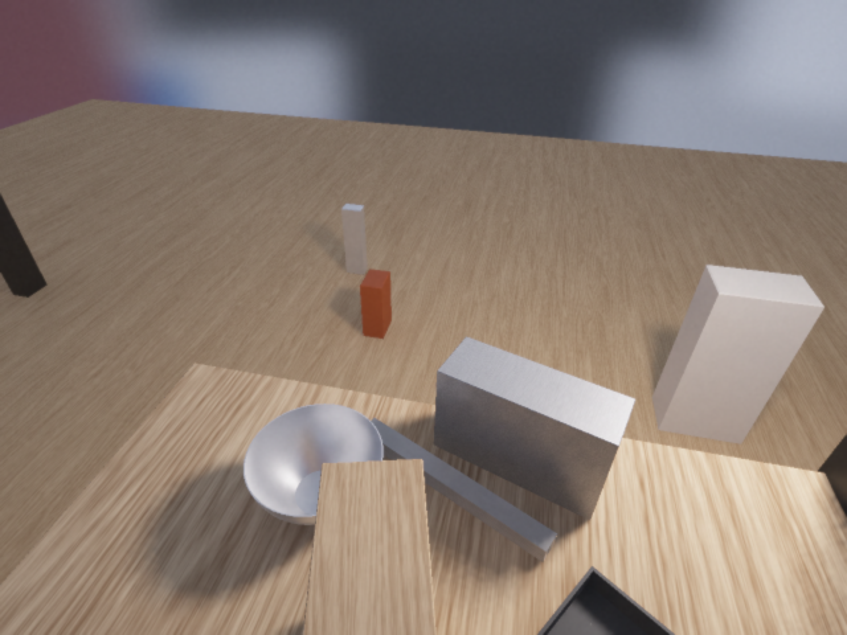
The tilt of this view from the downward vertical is 53 degrees.
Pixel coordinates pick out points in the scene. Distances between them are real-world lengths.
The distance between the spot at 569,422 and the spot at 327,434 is 12.2 in.
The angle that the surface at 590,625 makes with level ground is 0 degrees.
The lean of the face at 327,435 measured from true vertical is 35 degrees.
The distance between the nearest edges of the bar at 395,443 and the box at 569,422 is 1.1 in.
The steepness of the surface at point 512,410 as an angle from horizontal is 89 degrees.
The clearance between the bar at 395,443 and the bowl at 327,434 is 1.3 in.
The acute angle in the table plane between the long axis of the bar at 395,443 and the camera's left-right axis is 38 degrees.
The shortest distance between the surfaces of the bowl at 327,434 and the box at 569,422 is 3.2 in.
